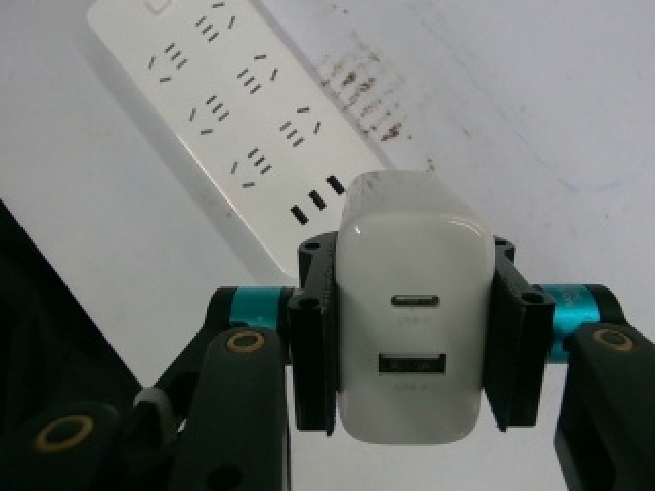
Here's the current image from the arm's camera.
What's the depth of point (109, 269) in this frame, in meters? Round it.
0.31
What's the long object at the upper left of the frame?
It's a white power strip.
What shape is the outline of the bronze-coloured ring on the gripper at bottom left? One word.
Round
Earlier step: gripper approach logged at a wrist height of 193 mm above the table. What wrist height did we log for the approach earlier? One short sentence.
The logged wrist height was 193 mm.
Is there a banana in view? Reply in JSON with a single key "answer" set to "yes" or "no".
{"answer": "no"}
I need the depth offset of point (13, 224) relative to the white charger at (414, 338), please. Give it in meters. Round it.
0.31
